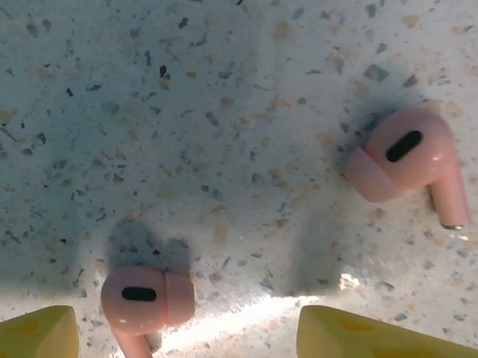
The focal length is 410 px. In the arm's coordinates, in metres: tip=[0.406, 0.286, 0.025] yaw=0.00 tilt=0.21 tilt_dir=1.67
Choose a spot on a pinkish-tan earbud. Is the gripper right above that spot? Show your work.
Pinkish-tan earbud: pixel (407, 153)
Going straight down, the gripper lands at: (187, 323)
Offset right in the image ≈ 0.043 m
Offset up in the image ≈ 0.040 m
Image right, in the arm's axes = (cos(yaw), sin(yaw)) = (cos(0.00), sin(0.00)) = (1.000, 0.000)
Image up, in the arm's axes = (-sin(yaw), cos(yaw)) = (0.000, 1.000)
Move = offset right × image right + offset up × image up = 0.043 × (1.000, 0.000) + 0.040 × (0.000, 1.000) = (0.043, 0.040) m
Goal = tip + move = (0.406, 0.286) + (0.043, 0.040) = (0.449, 0.326) m
Distance to move = √(0.043² + 0.040²) = 0.059 m
Lined up (within 0.02 m)? 0.059 ≥ 0.02, so no
